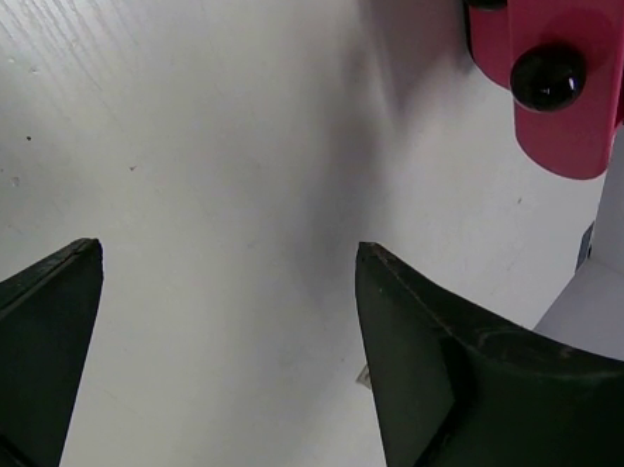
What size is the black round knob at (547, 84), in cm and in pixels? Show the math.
Real size ~ 2.9 cm
Edges: (547, 45), (547, 111)
Size in the image = 111 - 45 = 66 px
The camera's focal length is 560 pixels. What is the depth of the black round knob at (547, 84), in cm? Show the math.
Depth = focal length * real size / size in the image = 560 * 2.9 / 66 = 24.6 cm
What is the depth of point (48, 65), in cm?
19.7
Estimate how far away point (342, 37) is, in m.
0.290
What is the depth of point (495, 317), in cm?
9.1
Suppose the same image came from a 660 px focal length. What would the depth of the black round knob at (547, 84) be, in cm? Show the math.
Depth = focal length * real size / size in the image = 660 * 2.9 / 66 = 29.0 cm
